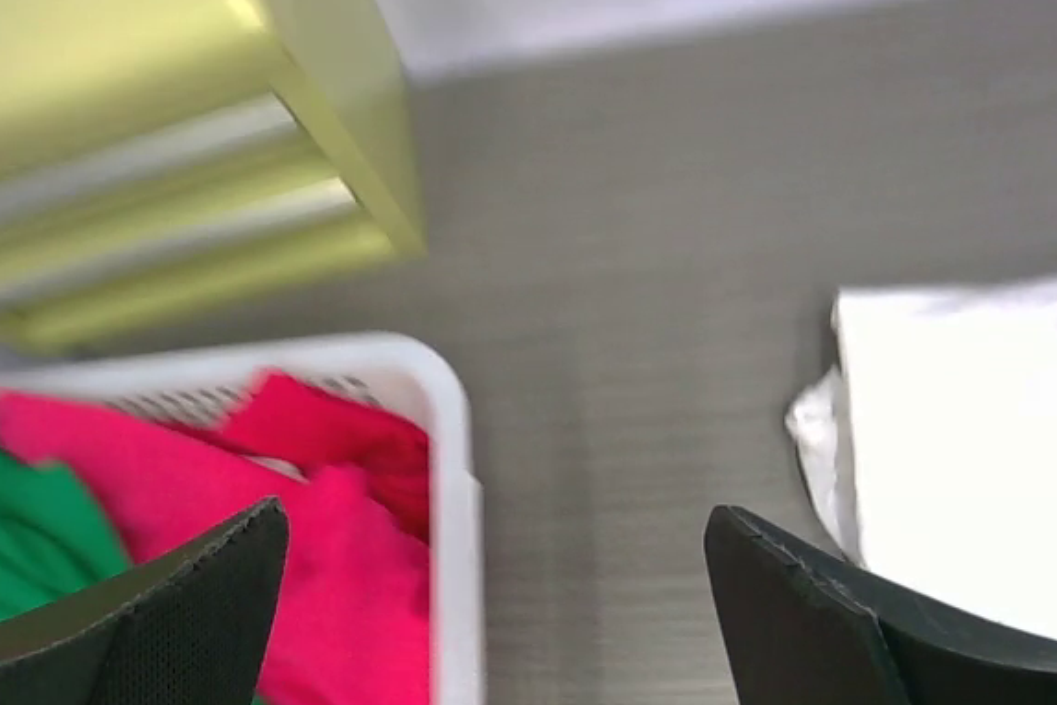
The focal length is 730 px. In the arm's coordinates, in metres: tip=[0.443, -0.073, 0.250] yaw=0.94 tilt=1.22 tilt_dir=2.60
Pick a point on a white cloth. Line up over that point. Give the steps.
White cloth: at (965, 407)
Spot straight below the gripper: (610, 614)
Error right in the picture ≈ 0.164 m
Error up in the picture ≈ 0.082 m
Picture right, in the arm's axes = (cos(yaw), sin(yaw)) = (cos(0.94), sin(0.94)) = (0.590, 0.808)
Picture up, in the arm's axes = (-sin(yaw), cos(yaw)) = (-0.808, 0.590)
Move = error right × picture right + error up × picture up = 0.164 × (0.590, 0.808) + 0.082 × (-0.808, 0.590) = (0.031, 0.181) m
New position = tip + move = (0.443, -0.073) + (0.031, 0.181) = (0.474, 0.108) m
Distance to move = √(0.031² + 0.181²) = 0.184 m
Lined up before the move (within 0.02 m)? 0.184 ≥ 0.02, so no
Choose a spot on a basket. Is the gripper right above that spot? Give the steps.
Basket: at (396, 374)
Spot straight below the gripper: (610, 614)
Error right in the picture ≈ -0.075 m
Error up in the picture ≈ 0.090 m
Picture right, in the arm's axes = (cos(yaw), sin(yaw)) = (cos(0.94), sin(0.94)) = (0.590, 0.808)
Picture up, in the arm's axes = (-sin(yaw), cos(yaw)) = (-0.808, 0.590)
Move = error right × picture right + error up × picture up = -0.075 × (0.590, 0.808) + 0.090 × (-0.808, 0.590) = (-0.117, -0.008) m
New position = tip + move = (0.443, -0.073) + (-0.117, -0.008) = (0.326, -0.081) m
Distance to move = √((-0.117)² + (-0.008)²) = 0.117 m
Lined up (within 0.02 m)? 0.117 ≥ 0.02, so no
